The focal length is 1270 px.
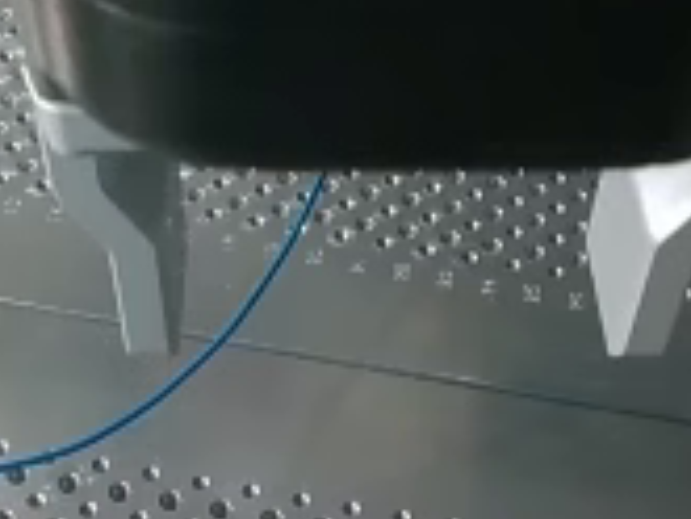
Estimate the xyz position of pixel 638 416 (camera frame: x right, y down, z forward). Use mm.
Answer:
(124, 66, 542)

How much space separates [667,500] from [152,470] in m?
0.21

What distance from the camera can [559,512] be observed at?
507 millimetres

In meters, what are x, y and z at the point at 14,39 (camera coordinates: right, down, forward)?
(-0.168, -0.111, 0.641)

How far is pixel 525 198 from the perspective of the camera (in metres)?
0.62

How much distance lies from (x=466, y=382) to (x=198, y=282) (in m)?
0.12

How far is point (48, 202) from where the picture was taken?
576 millimetres

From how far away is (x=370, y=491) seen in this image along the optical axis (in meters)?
0.50

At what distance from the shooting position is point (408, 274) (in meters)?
0.58

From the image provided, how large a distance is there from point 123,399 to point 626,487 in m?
0.21

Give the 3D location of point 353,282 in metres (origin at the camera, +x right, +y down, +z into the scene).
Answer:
(0.004, 0.010, 0.568)

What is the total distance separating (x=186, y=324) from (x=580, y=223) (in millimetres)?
197

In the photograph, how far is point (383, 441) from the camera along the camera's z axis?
518 millimetres

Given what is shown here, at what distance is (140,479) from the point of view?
0.49m

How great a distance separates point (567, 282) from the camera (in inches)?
22.99

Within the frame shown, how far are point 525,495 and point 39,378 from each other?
7.96 inches

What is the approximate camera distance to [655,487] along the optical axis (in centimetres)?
52.1
